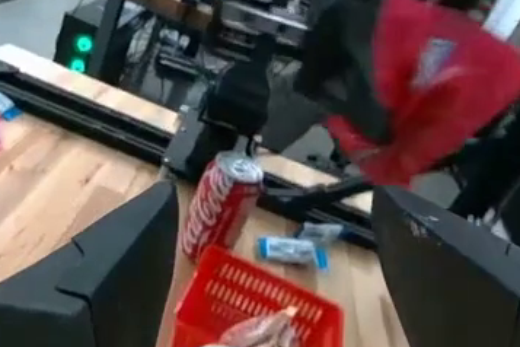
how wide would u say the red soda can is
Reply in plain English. The red soda can measures 6.1 cm across.
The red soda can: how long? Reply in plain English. The maximum extent of the red soda can is roughly 13.0 cm.
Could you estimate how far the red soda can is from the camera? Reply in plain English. In camera coordinates, the red soda can has a depth of 49.0 cm.
